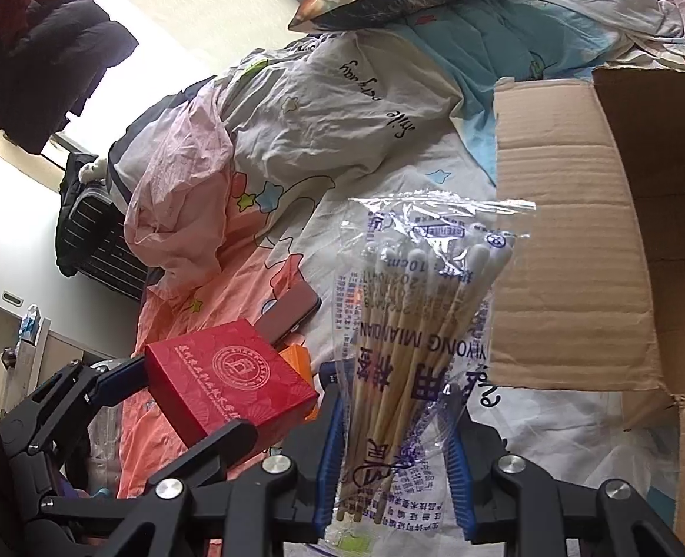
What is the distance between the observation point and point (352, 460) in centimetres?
9.7

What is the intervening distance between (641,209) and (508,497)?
0.358 meters

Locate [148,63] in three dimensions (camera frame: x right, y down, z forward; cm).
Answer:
(-73.5, -78.1, 100.9)

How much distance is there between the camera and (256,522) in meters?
0.058

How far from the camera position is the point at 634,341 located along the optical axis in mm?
121

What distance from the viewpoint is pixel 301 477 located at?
75mm

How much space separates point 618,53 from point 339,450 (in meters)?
0.644

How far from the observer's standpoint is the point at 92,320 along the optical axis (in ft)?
3.433

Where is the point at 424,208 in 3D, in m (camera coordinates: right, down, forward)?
(0.025, -0.022, 0.110)

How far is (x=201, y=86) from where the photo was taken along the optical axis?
72.5 centimetres

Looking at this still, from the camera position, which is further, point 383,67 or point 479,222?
point 383,67

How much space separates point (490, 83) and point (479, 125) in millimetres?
83

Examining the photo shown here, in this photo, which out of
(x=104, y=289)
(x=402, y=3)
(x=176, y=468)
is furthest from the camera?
(x=104, y=289)

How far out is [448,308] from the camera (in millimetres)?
90

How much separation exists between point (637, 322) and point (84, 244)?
4.124 feet

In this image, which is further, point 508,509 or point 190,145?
point 190,145

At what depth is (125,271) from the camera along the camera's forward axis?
1063 millimetres

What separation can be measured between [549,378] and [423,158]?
0.431 meters

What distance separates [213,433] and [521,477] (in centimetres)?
11.5

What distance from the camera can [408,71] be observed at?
0.494 metres

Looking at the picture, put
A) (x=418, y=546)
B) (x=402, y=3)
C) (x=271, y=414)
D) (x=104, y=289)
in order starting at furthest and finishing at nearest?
(x=104, y=289)
(x=402, y=3)
(x=418, y=546)
(x=271, y=414)

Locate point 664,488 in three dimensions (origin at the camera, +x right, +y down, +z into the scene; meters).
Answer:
(0.237, 0.157, 0.154)

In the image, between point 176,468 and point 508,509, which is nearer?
point 508,509
